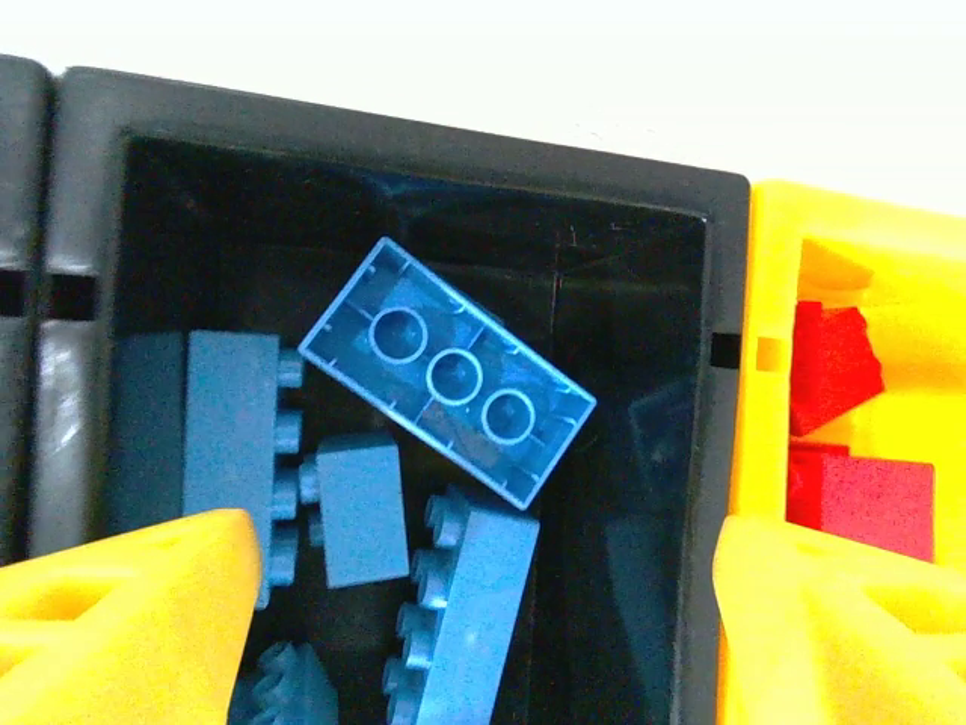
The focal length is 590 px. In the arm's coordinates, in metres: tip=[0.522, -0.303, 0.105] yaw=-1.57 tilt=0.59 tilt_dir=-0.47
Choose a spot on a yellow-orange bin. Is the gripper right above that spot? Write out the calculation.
Yellow-orange bin: pixel (772, 272)
Going straight down, the gripper lands at: (408, 464)
Gap right in the picture ~ 0.060 m
Gap up in the picture ~ 0.047 m
Picture right, in the arm's axes = (cos(yaw), sin(yaw)) = (cos(-1.57), sin(-1.57)) = (0.001, -1.000)
Picture up, in the arm's axes = (-sin(yaw), cos(yaw)) = (1.000, 0.001)
Move = gap right * picture right + gap up * picture up = 0.060 * (0.001, -1.000) + 0.047 * (1.000, 0.001) = (0.047, -0.060) m
Target = tip + move = (0.522, -0.303) + (0.047, -0.060) = (0.569, -0.363) m
Distance to move = sqrt(0.047**2 + (-0.060)**2) = 0.076 m
Lined up (within 0.02 m)? 0.076 >= 0.02, so no
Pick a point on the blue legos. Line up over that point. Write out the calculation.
Blue legos: pixel (446, 370)
Going straight down, the gripper lands at: (408, 464)
Gap right in the picture ~ 0.003 m
Gap up in the picture ~ 0.027 m
Picture right, in the arm's axes = (cos(yaw), sin(yaw)) = (cos(-1.57), sin(-1.57)) = (0.001, -1.000)
Picture up, in the arm's axes = (-sin(yaw), cos(yaw)) = (1.000, 0.001)
Move = gap right * picture right + gap up * picture up = 0.003 * (0.001, -1.000) + 0.027 * (1.000, 0.001) = (0.027, -0.003) m
Target = tip + move = (0.522, -0.303) + (0.027, -0.003) = (0.549, -0.306) m
Distance to move = sqrt(0.027**2 + (-0.003)**2) = 0.027 m
Lined up already (within 0.02 m)? 0.027 >= 0.02, so no
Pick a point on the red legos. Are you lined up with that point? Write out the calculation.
Red legos: pixel (836, 363)
Going straight down, the gripper lands at: (408, 464)
Gap right in the picture ~ 0.138 m
Gap up in the picture ~ 0.030 m
Picture right, in the arm's axes = (cos(yaw), sin(yaw)) = (cos(-1.57), sin(-1.57)) = (0.001, -1.000)
Picture up, in the arm's axes = (-sin(yaw), cos(yaw)) = (1.000, 0.001)
Move = gap right * picture right + gap up * picture up = 0.138 * (0.001, -1.000) + 0.030 * (1.000, 0.001) = (0.030, -0.138) m
Target = tip + move = (0.522, -0.303) + (0.030, -0.138) = (0.552, -0.441) m
Distance to move = sqrt(0.030**2 + (-0.138)**2) = 0.141 m
Lined up (within 0.02 m)? 0.141 >= 0.02, so no
